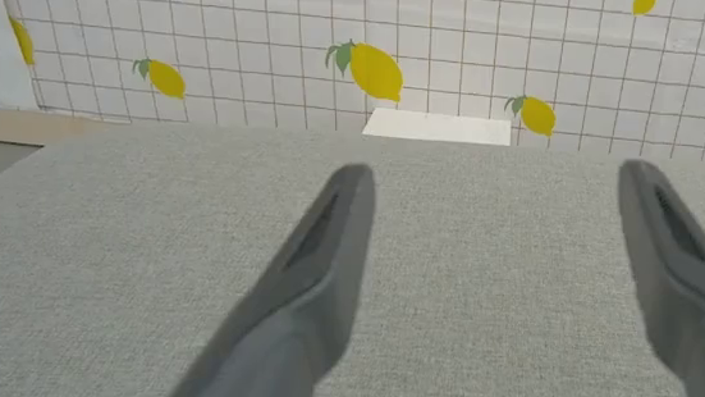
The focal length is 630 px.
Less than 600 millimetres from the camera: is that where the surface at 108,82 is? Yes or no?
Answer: No.
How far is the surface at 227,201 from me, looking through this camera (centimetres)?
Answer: The camera is separated from the surface at 227,201 by 39.2 centimetres.
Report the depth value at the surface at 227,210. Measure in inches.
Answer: The surface at 227,210 sits 15.1 inches from the camera.
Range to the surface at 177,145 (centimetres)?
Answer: From where the picture was taken, the surface at 177,145 is about 46.7 centimetres away.
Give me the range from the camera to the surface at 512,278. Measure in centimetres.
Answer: In this image, the depth of the surface at 512,278 is roughly 31.2 centimetres.
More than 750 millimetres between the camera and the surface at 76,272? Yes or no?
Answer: No.
